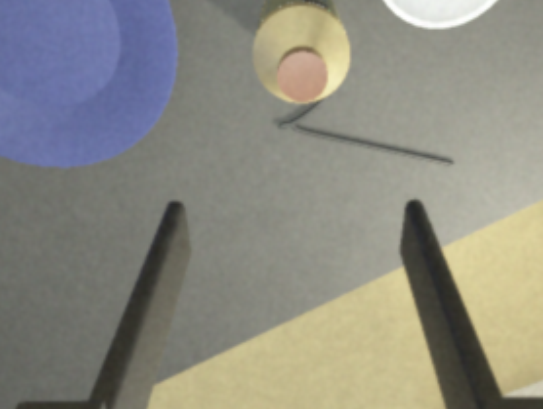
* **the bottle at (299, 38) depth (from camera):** 294 mm.
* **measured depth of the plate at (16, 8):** 398 mm.
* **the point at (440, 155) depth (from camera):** 458 mm.
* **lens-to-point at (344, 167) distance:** 469 mm.
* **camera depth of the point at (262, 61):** 313 mm.
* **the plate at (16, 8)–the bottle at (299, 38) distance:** 245 mm.
